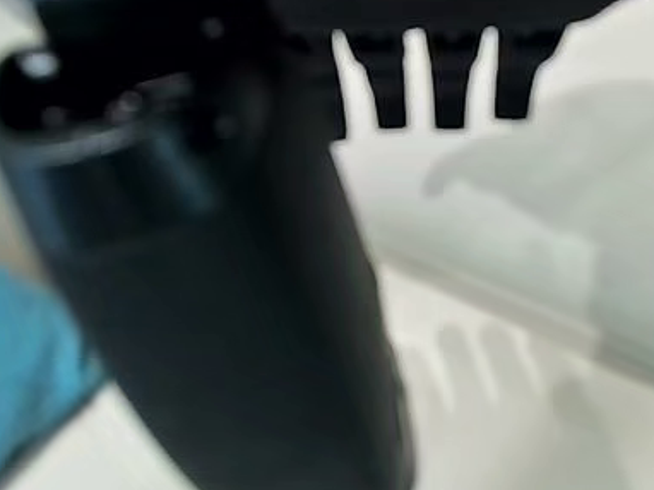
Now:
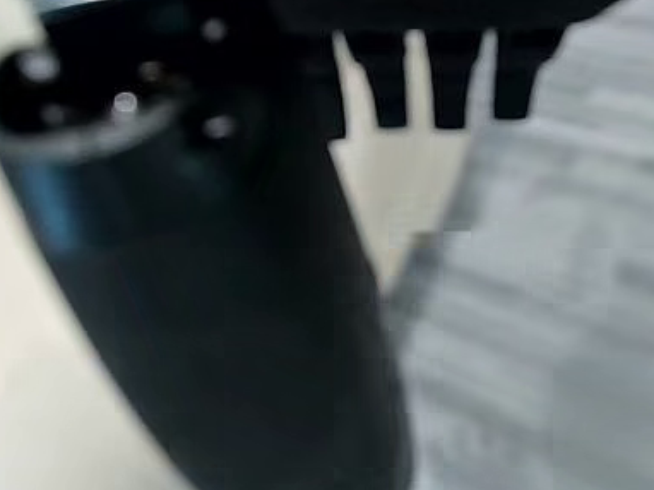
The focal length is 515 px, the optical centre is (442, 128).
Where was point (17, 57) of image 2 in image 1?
on the gripper
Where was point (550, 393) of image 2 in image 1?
out of view
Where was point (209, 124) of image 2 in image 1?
on the gripper
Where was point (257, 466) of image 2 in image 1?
on the gripper
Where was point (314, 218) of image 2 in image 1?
on the gripper
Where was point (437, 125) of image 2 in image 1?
on the gripper
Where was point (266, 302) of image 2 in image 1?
on the gripper
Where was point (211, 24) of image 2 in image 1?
on the gripper
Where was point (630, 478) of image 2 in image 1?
out of view
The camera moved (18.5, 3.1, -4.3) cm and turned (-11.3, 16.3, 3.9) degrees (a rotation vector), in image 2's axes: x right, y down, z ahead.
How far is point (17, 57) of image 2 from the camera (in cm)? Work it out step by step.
In image 1: it moves with the camera, so can't triangulate
Depth by eye ~ 6.0 cm
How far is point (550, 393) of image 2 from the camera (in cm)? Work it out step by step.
In image 1: out of view, so can't triangulate
Depth by eye ~ 56.0 cm
